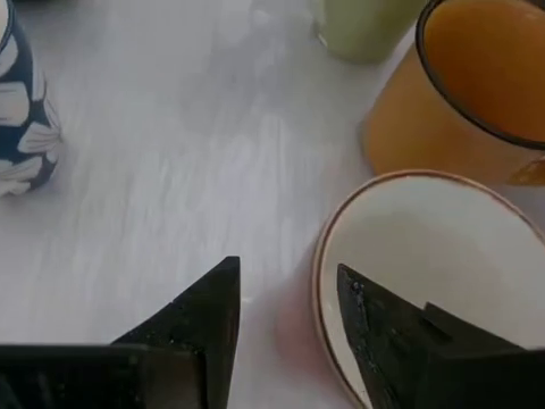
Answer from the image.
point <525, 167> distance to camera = 207 mm.
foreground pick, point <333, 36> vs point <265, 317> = Point <265, 317>.
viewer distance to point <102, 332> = 203 mm.
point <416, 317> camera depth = 70 mm.
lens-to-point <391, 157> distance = 245 mm.
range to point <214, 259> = 231 mm.
